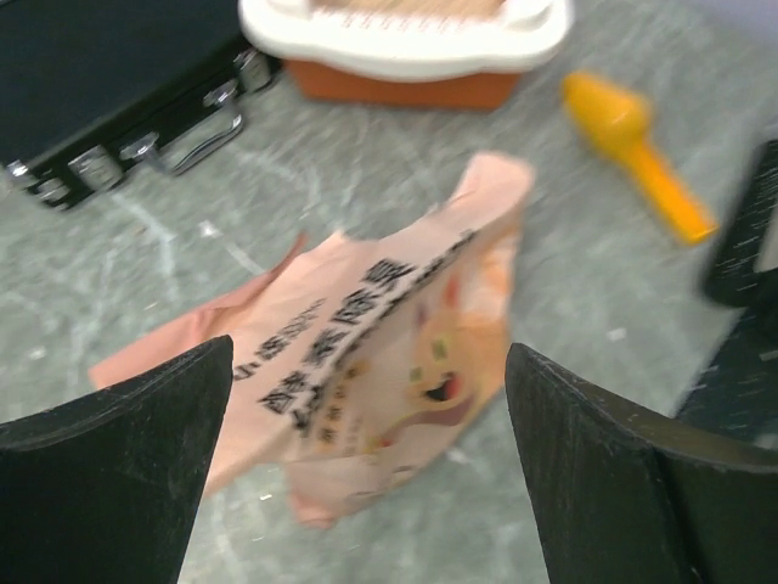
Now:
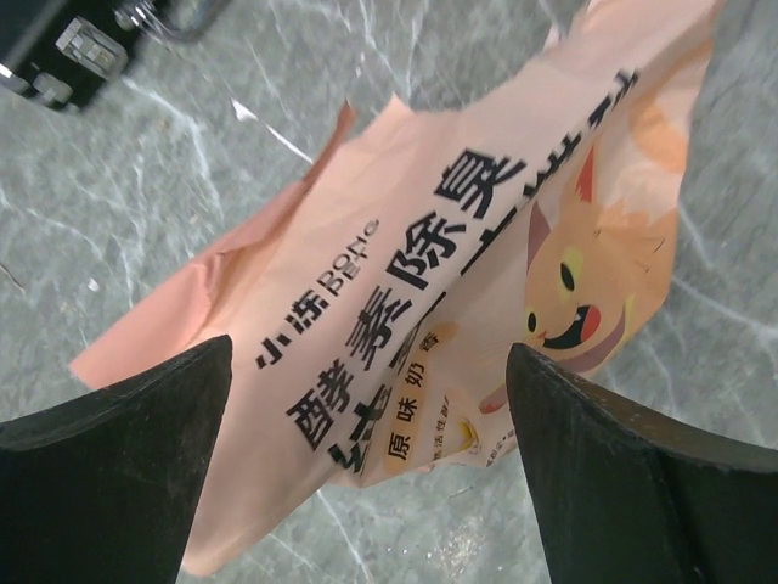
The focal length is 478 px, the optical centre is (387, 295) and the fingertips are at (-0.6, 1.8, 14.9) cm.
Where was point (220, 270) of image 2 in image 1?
[209, 320]
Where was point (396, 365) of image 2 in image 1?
[335, 373]
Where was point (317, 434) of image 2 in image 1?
[283, 407]
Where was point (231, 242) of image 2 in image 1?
[219, 303]
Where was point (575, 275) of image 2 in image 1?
[445, 351]
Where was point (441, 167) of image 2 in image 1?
[367, 267]
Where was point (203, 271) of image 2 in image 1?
[196, 319]
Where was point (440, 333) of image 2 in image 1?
[359, 368]
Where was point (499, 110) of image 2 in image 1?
[401, 241]
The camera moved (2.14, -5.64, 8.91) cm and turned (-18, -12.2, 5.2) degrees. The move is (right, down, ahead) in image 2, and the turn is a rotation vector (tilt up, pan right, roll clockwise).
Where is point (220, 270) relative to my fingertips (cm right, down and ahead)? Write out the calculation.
Same point in image 1: (209, 320)
Lens distortion: small
Without the rotation = (209, 320) rotated by (18, 12.2, -5.2) degrees = (311, 181)
Disparity in x = 311 - 220 = 91 px
Pixels from centre = 311 - 387 = -76 px
Depth = (focal length × move right - pixels from centre × move ahead) / disparity = (478 × 2.14 - (-76) × 8.91) / 91 = (1022.92 - (-677.16)) / 91 = 1700.08 / 91 = 18.7 cm
Right of the camera = (x - centre x) × depth / focal length = (220 - 387) × 18.7 / 478 = -6.5 cm
Down from the camera = (y - centre y) × depth / focal length = (270 - 295) × 18.7 / 478 = -1.0 cm
Offset = (right, down, depth) - fingertips = (-6.5, -1.0, 18.7) - (-0.6, 1.8, 14.9) = (-5.9, -2.8, 3.8) cm
Would the fingertips close on that exact spot? no
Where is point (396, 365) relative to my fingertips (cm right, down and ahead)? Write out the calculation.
Same point in image 1: (335, 373)
Lens distortion: small
Without the rotation = (335, 373) rotated by (18, 12.2, -5.2) degrees = (438, 221)
Disparity in y = 221 - 365 = -144 px
Pixels from centre = 221 - 295 = -74 px
Depth = (focal length × move down - pixels from centre × move ahead) / disparity = (478 × (-5.64) - (-74) × 8.91) / (-144) = (-2695.92 - (-659.34)) / (-144) = -2036.58 / (-144) = 14.1 cm
Right of the camera = (x - centre x) × depth / focal length = (396 - 387) × 14.1 / 478 = 0.3 cm
Down from the camera = (y - centre y) × depth / focal length = (365 - 295) × 14.1 / 478 = 2.1 cm
Offset = (right, down, depth) - fingertips = (0.3, 2.1, 14.1) - (-0.6, 1.8, 14.9) = (0.9, 0.3, -0.8) cm
Would the fingertips close on that exact spot? yes
